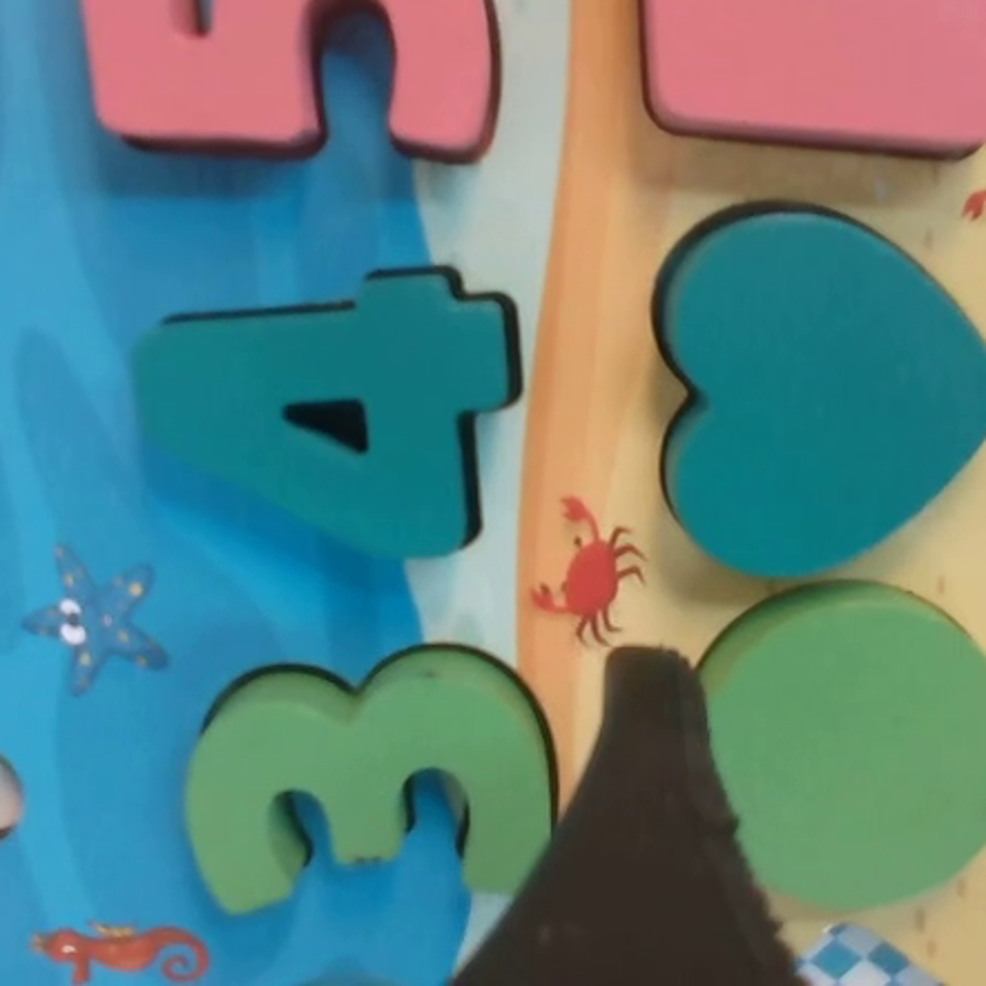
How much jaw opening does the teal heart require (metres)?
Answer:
0.036 m
